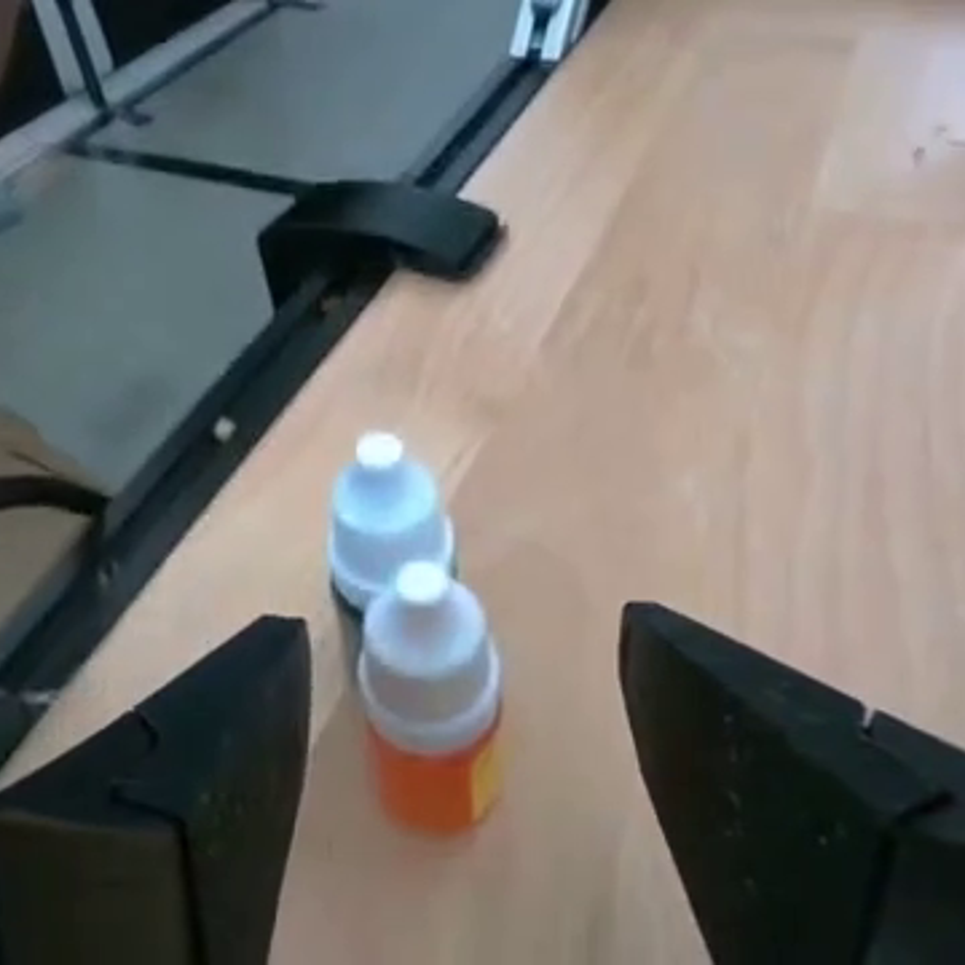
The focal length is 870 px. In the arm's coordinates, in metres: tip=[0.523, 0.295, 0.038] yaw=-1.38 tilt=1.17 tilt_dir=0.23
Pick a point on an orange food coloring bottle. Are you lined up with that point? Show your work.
Orange food coloring bottle: pixel (430, 711)
Spot straight below the gripper: (468, 634)
Gap right in the image ≈ -0.005 m
Gap up in the image ≈ -0.011 m
Image right, in the arm's axes = (cos(yaw), sin(yaw)) = (cos(-1.38), sin(-1.38)) = (0.190, -0.982)
Image up, in the arm's axes = (-sin(yaw), cos(yaw)) = (0.982, 0.190)
Move = gap right × image right + gap up × image up = -0.005 × (0.190, -0.982) + (-0.011) × (0.982, 0.190) = (-0.012, 0.003) m
Target = tip + move = (0.523, 0.295) + (-0.012, 0.003) = (0.511, 0.298) m
Distance to move = √((-0.012)² + 0.003²) = 0.012 m
Lined up (within 0.02 m)? 0.012 < 0.02, so yes
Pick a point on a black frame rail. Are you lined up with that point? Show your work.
Black frame rail: pixel (328, 298)
Spot straight below the gripper: (468, 634)
Gap right in the image ≈ -0.028 m
Gap up in the image ≈ 0.126 m
Image right, in the arm's axes = (cos(yaw), sin(yaw)) = (cos(-1.38), sin(-1.38)) = (0.190, -0.982)
Image up, in the arm's axes = (-sin(yaw), cos(yaw)) = (0.982, 0.190)
Move = gap right × image right + gap up × image up = -0.028 × (0.190, -0.982) + 0.126 × (0.982, 0.190) = (0.118, 0.051) m
Target = tip + move = (0.523, 0.295) + (0.118, 0.051) = (0.641, 0.346) m
Distance to move = √(0.118² + 0.051²) = 0.129 m
Lined up (within 0.02 m)? 0.129 ≥ 0.02, so no
